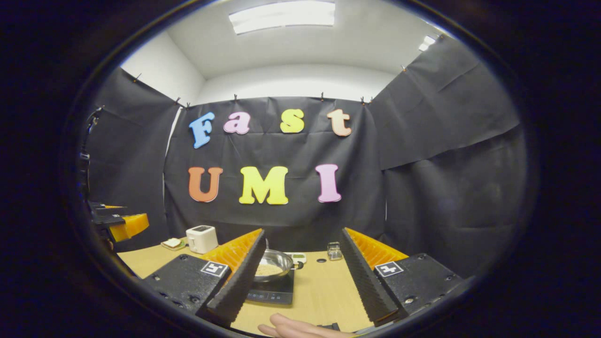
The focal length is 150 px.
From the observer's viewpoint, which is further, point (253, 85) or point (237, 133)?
point (253, 85)

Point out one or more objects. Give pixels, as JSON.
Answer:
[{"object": "induction cooktop", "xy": [274, 292]}]

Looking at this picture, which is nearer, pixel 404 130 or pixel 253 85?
pixel 404 130

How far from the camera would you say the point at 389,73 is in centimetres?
219.0

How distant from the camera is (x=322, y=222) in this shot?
100.5cm

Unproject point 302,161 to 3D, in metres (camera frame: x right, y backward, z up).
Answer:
(0.005, -1.149, 0.100)

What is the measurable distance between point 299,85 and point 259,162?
170.8 cm

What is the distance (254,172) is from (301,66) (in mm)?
2566

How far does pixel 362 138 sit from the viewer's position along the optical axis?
3.847ft

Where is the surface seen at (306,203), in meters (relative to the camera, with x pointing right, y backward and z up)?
(0.034, -1.047, -0.243)

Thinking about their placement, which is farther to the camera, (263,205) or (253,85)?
(253,85)

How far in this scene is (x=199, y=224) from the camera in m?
0.942

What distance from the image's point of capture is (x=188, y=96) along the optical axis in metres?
1.901

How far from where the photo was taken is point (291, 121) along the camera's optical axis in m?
1.247

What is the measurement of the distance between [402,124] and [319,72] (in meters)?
2.144

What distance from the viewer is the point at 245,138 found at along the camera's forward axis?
1.181m

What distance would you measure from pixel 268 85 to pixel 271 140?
5.276 ft

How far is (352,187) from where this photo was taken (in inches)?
41.80
